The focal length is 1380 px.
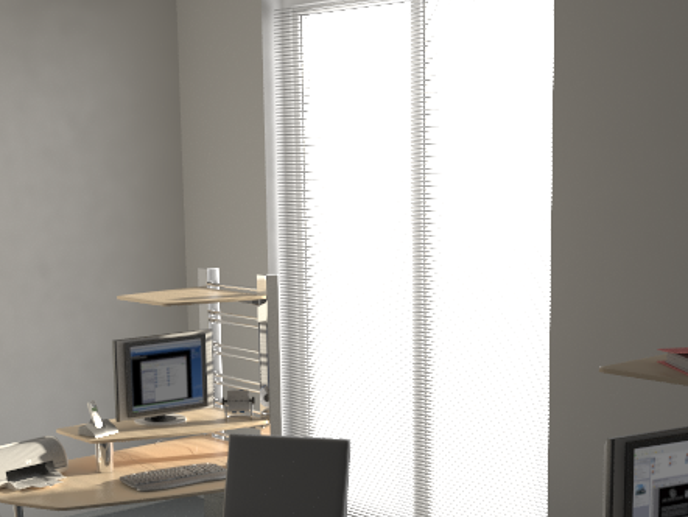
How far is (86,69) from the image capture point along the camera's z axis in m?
7.79

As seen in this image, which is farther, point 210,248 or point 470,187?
point 210,248

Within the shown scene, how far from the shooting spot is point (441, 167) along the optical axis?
22.7 ft

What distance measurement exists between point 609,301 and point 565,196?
0.49 meters

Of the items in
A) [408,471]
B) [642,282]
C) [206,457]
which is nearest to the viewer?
[642,282]

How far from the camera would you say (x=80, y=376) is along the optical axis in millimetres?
7865

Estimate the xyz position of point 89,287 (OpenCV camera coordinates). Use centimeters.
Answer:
(-146, 16, 787)

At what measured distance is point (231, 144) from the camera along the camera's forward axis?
7.88 metres

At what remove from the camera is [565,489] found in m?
6.23

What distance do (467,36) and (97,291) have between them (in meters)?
2.62

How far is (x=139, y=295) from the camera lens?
21.2 ft

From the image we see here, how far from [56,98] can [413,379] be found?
2.52m

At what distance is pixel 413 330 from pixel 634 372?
9.09 ft

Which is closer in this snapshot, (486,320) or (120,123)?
(486,320)

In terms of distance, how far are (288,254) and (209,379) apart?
149 cm

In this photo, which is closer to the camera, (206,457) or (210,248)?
(206,457)

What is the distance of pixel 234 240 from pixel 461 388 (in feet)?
5.72

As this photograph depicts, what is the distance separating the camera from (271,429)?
21.0ft

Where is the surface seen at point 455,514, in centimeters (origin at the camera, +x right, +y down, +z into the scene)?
(55, 127, 686)

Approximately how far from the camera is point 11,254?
753cm

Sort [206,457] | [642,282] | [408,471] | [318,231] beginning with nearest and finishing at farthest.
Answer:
[642,282] < [206,457] < [408,471] < [318,231]

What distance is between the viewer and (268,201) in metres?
7.69

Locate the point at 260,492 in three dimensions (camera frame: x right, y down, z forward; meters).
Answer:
(-0.32, 0.91, 5.30)
